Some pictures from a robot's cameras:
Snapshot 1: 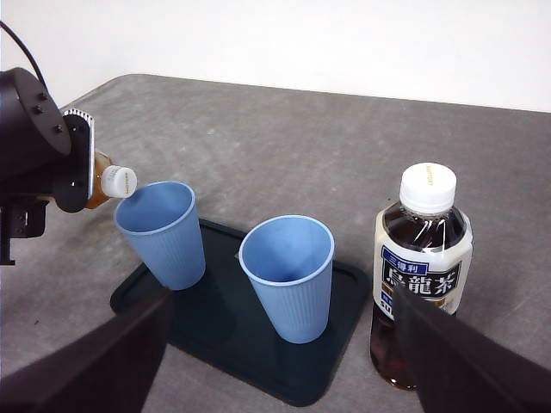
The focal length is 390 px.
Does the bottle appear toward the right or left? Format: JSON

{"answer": "right"}

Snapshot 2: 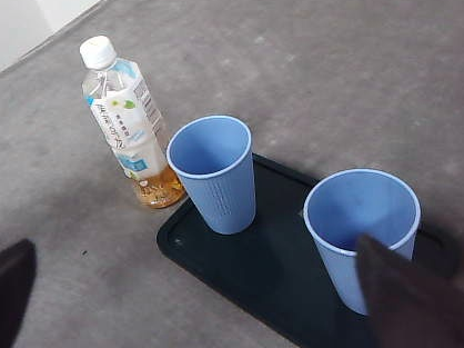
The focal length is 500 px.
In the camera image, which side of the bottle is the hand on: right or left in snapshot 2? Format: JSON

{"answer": "right"}

